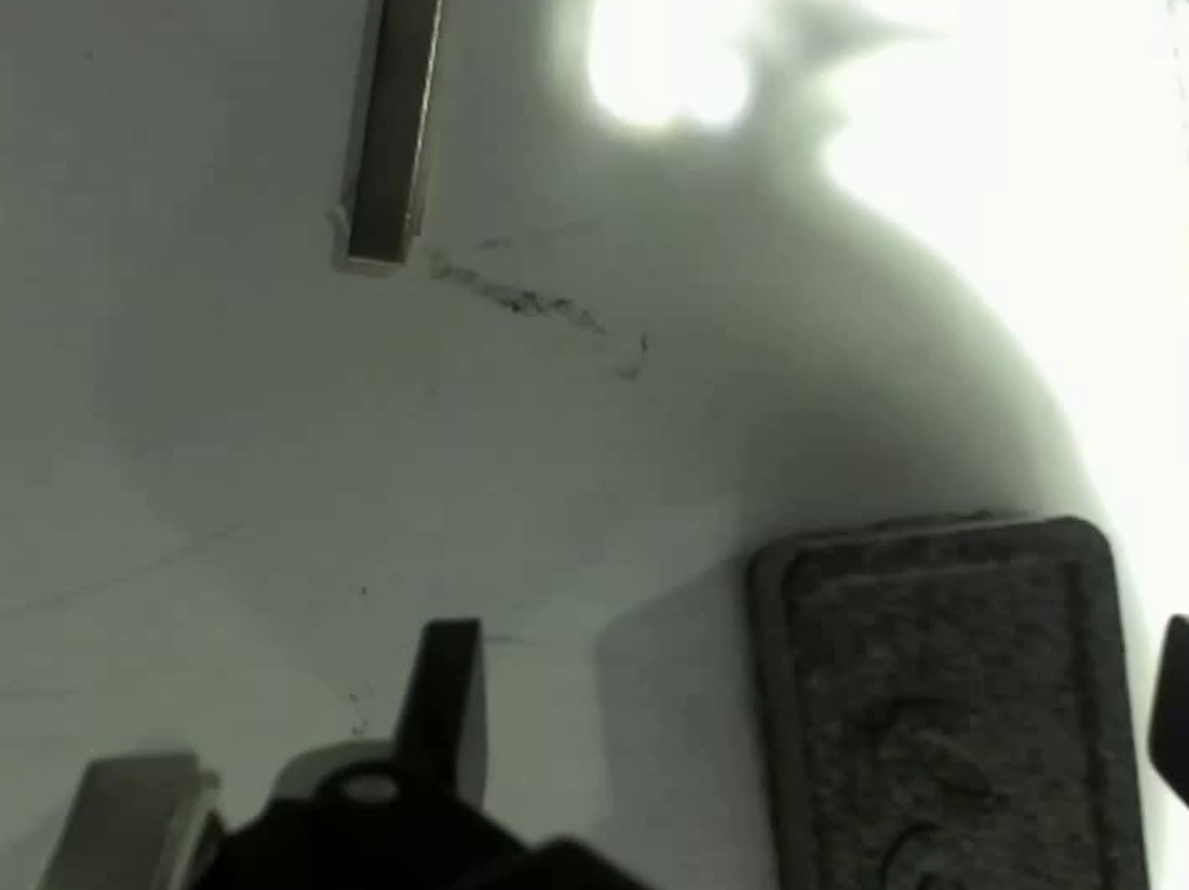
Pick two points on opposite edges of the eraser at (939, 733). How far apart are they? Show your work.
Physical span ~ 5.2 cm
Endpoints: (763, 752), (1128, 713)
Apparent span = sqrt((1128 - 763)**2 + (752 - 713)**2) = 367 px
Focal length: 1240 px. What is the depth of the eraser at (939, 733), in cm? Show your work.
Depth = focal length * physical span / apparent span = 1240 * 5.2 / 367 = 17.6 cm
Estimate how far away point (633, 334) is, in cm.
20.8
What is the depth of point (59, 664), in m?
0.206
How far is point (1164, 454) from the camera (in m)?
0.207
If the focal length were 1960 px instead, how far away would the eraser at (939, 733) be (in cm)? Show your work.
Depth = focal length * physical span / apparent span = 1960 * 5.2 / 367 = 27.8 cm
